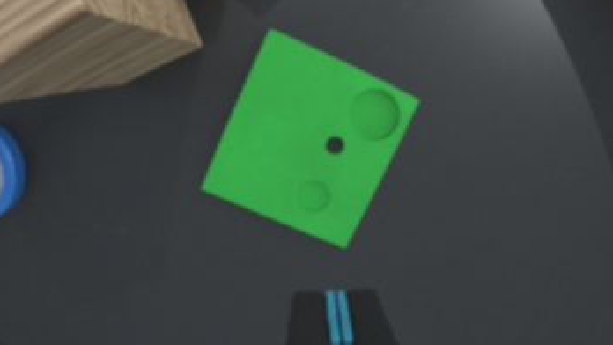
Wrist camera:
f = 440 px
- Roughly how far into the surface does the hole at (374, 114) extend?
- 0.6 centimeters
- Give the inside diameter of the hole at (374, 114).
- 4.3 centimeters
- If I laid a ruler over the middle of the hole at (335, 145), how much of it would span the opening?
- 1.6 centimeters
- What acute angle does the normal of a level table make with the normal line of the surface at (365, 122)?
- 1 degree
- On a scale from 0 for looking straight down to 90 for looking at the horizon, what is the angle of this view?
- 14 degrees
